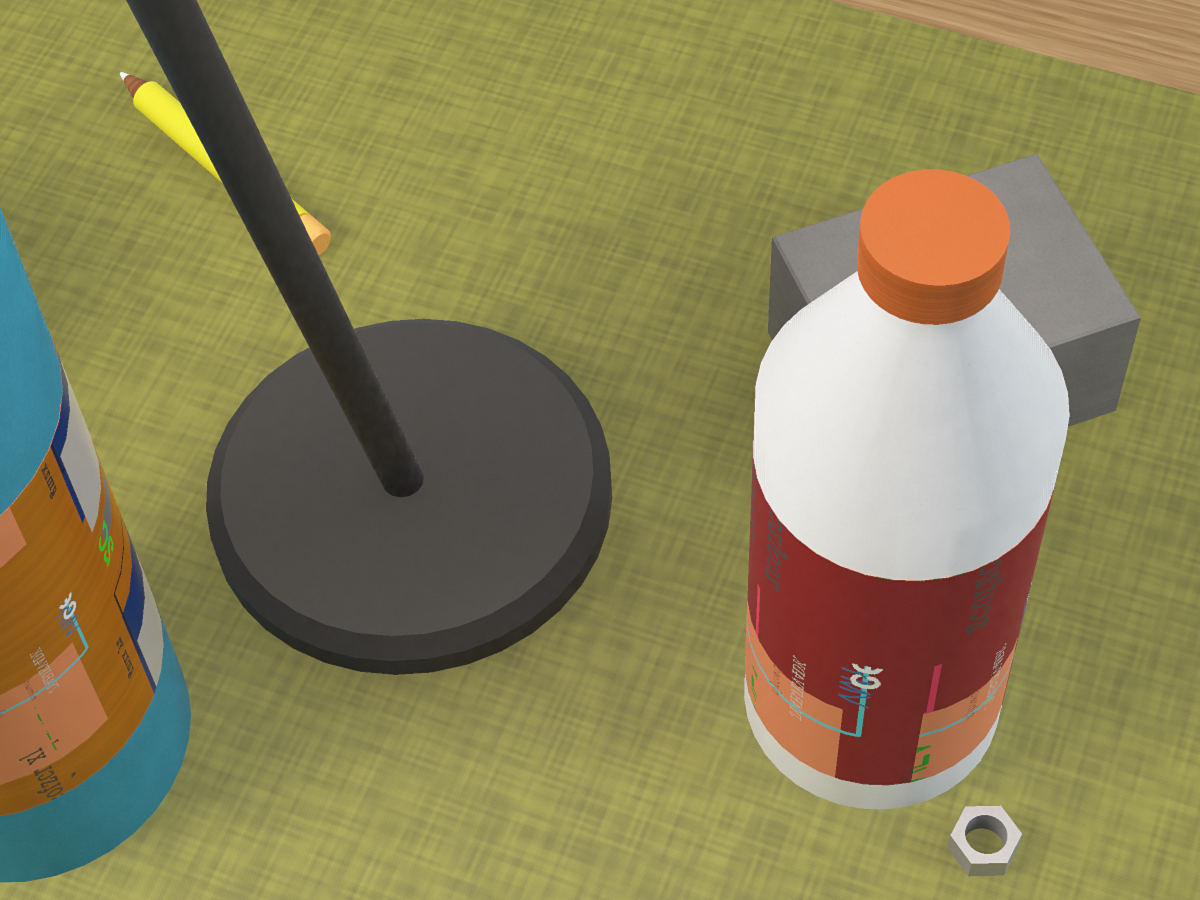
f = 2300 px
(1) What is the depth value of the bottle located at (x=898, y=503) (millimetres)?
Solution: 492
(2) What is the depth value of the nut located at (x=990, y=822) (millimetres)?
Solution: 604
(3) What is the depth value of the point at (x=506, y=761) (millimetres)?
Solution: 624
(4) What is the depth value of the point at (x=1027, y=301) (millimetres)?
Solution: 644
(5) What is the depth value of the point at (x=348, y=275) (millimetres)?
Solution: 718
